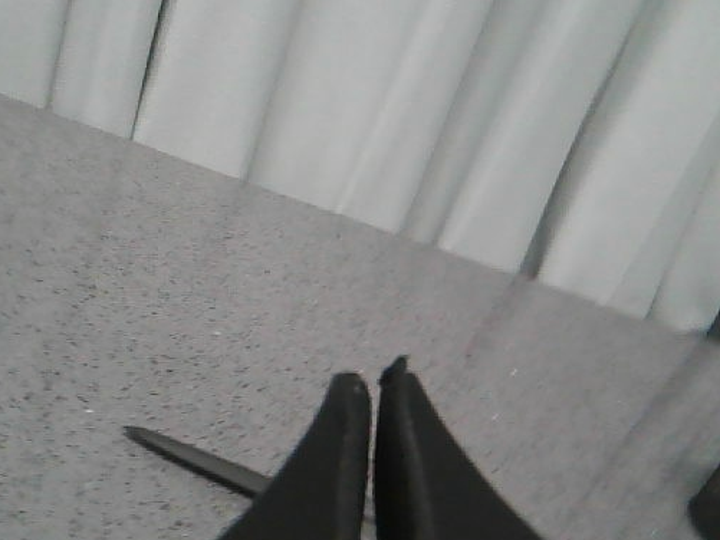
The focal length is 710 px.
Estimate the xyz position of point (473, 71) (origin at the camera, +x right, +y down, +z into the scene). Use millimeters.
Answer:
(102, -179, 626)

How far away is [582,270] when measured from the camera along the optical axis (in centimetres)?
71.5

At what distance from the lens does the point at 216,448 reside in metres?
0.354

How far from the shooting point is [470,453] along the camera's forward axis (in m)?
0.430

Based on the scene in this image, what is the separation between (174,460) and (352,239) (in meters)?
0.325

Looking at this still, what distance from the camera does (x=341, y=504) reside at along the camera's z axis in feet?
0.253

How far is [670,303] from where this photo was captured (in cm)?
77.6

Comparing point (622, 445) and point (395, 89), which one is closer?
point (622, 445)

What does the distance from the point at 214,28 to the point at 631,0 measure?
1.162 feet

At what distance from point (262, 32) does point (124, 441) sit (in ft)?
1.204

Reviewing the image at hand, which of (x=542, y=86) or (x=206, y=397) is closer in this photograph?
(x=206, y=397)

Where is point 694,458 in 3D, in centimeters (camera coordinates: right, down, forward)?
(24.6, 13.8, 52.9)

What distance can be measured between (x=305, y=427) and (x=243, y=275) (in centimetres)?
14.8

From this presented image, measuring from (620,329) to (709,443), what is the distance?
150mm

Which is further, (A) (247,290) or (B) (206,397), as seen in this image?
(A) (247,290)

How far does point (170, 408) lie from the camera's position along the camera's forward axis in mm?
365

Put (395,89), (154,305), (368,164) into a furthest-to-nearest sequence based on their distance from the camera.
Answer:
(368,164) → (395,89) → (154,305)

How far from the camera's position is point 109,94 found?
60.0 cm

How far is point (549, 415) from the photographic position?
1.647 feet

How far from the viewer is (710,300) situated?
0.774 meters

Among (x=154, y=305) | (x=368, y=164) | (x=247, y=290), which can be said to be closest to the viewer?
(x=154, y=305)

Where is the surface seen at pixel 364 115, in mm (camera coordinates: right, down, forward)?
(4, -137, 621)

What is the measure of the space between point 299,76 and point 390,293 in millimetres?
210
